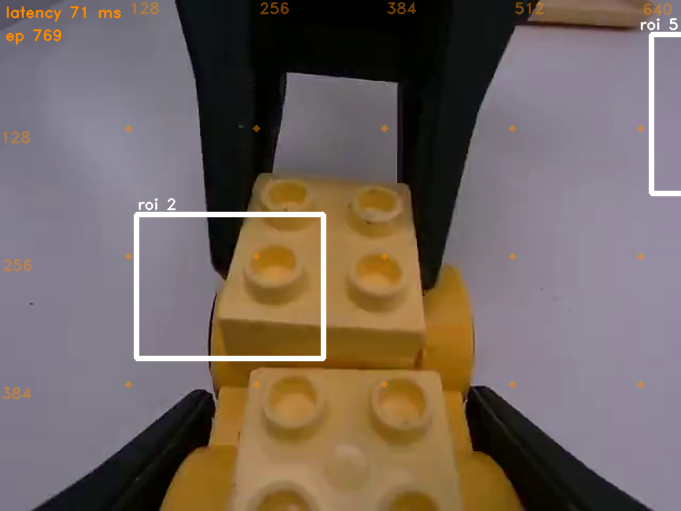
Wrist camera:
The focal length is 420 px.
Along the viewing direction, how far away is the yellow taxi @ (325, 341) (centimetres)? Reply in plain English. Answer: 6.8 centimetres.
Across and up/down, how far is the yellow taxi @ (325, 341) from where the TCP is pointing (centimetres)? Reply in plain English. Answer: It needs 0.3 centimetres to the left and 3.1 centimetres up.
